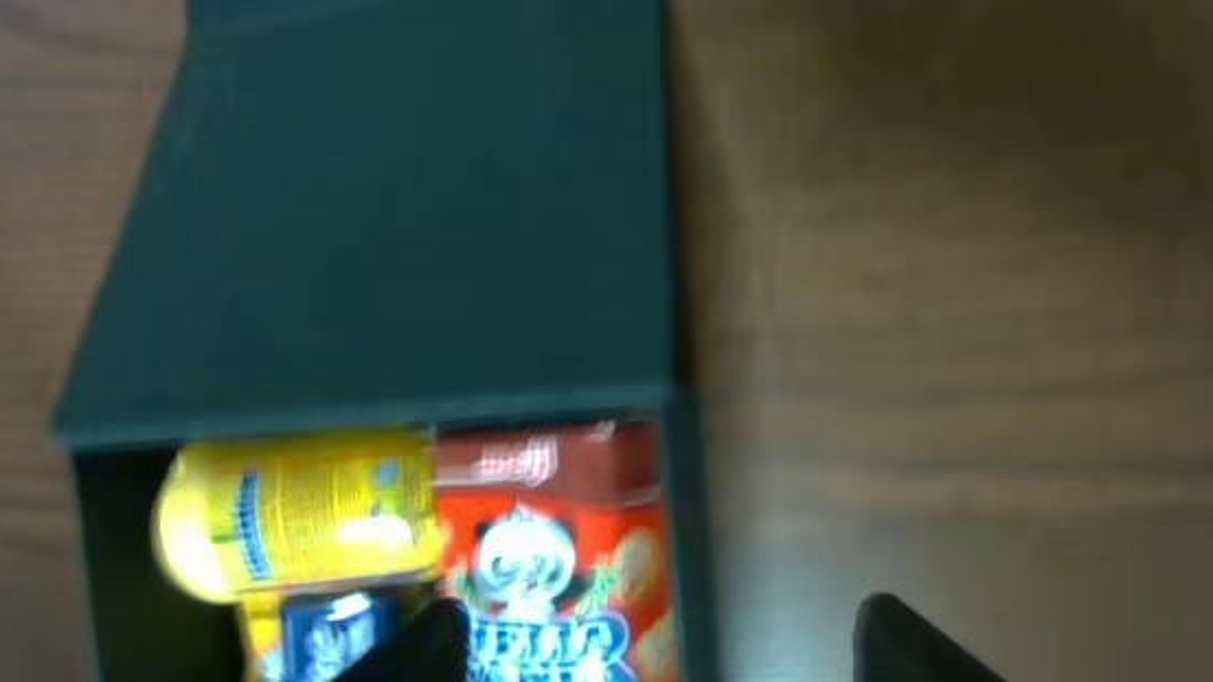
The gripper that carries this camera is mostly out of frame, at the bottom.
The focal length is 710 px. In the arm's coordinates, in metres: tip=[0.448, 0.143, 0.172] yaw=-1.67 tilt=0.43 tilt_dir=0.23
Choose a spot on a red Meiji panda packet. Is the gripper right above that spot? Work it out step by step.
Red Meiji panda packet: pixel (551, 505)
Going straight down, the gripper lands at: (724, 474)
Offset right in the image: about -0.044 m
Offset up in the image: about 0.001 m
Image right, in the arm's axes = (cos(yaw), sin(yaw)) = (cos(-1.67), sin(-1.67)) = (-0.099, -0.995)
Image up, in the arm's axes = (-sin(yaw), cos(yaw)) = (0.995, -0.099)
Move = offset right * image right + offset up * image up = -0.044 * (-0.099, -0.995) + 0.001 * (0.995, -0.099) = (0.005, 0.044) m
Target = tip + move = (0.448, 0.143) + (0.005, 0.044) = (0.453, 0.187) m
Length of the move = sqrt(0.005^2 + 0.044^2) = 0.044 m
Lined up (within 0.02 m)? 0.044 >= 0.02, so no
